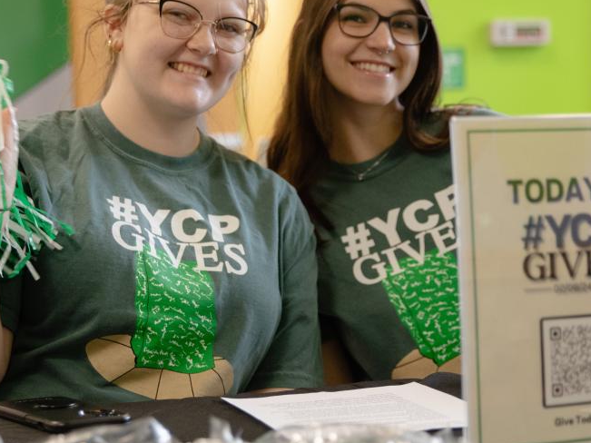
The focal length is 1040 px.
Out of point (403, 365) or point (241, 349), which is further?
point (403, 365)

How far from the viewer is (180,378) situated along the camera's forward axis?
139 cm

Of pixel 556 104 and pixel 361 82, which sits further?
pixel 556 104

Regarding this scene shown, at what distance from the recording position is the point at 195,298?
1405 millimetres

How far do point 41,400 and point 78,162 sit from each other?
49 cm

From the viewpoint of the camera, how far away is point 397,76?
191 cm

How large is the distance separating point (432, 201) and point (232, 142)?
120 inches

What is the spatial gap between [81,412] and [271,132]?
3.64 ft

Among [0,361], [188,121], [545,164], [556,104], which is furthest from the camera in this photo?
[556,104]

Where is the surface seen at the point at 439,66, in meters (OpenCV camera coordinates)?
(0.27, -0.29, 1.99)

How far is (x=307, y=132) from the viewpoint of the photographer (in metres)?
1.94

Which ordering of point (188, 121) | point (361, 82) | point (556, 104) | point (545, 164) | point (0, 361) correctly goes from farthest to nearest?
1. point (556, 104)
2. point (361, 82)
3. point (188, 121)
4. point (0, 361)
5. point (545, 164)

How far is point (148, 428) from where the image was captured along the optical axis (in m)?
0.75

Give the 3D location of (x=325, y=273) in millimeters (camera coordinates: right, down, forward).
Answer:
(51, 89, 1780)

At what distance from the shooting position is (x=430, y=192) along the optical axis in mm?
1832

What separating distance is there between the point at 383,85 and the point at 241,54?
39cm

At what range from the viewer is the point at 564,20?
5.29 m

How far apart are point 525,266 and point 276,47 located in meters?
5.74

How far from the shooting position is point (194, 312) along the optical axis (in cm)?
140

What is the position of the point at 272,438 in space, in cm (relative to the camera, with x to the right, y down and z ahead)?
(-2, 16, 76)

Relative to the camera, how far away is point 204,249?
146 centimetres

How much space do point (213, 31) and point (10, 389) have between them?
577mm
